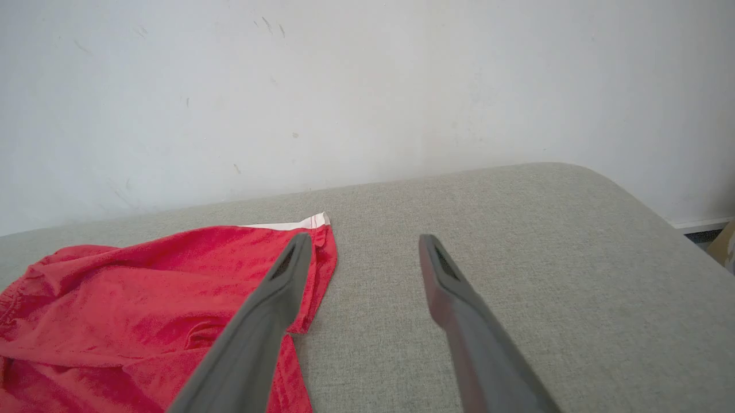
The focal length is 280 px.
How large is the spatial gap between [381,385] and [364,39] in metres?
0.397

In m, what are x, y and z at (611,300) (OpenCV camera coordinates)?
(0.187, 0.071, 0.206)

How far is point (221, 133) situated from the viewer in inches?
18.42

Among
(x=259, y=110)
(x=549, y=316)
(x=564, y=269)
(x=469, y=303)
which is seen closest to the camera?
(x=469, y=303)

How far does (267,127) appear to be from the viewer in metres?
0.461

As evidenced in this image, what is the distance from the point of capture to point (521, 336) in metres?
0.189

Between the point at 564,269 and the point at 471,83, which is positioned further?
the point at 471,83

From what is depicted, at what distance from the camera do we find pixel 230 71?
0.408m

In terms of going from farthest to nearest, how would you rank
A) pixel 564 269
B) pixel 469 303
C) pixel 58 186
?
pixel 58 186
pixel 564 269
pixel 469 303

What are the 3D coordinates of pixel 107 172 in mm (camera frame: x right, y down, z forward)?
(-479, -63, 515)

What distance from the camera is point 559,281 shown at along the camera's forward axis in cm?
22.3

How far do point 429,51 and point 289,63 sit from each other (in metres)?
0.198

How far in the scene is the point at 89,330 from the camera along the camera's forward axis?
223mm

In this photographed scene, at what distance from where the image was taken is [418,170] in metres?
0.509

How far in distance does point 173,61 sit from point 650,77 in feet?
2.332

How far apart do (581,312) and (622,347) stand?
0.100 ft

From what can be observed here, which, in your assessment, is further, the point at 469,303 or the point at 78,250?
the point at 78,250

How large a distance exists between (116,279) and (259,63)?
31.9 cm

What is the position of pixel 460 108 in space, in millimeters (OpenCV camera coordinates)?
(150, -153, 439)

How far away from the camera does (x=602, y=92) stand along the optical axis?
0.422m

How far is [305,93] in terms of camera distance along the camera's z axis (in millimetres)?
427

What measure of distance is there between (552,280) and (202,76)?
1.644 ft

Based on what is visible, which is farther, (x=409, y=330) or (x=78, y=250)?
(x=78, y=250)
